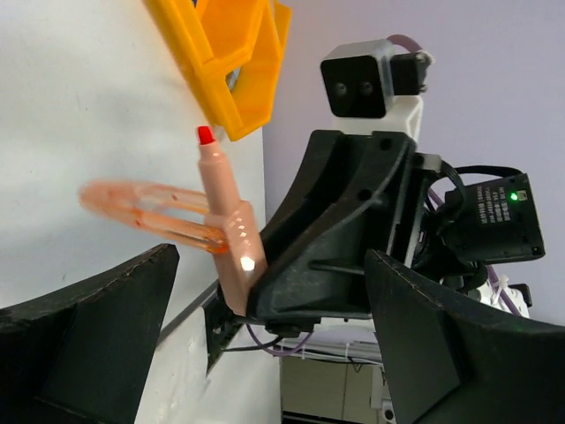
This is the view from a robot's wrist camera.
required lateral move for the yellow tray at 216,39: Left.
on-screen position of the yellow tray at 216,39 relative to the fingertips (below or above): Above.
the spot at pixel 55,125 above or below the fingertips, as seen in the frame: Above.
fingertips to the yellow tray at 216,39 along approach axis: 36.2 cm.
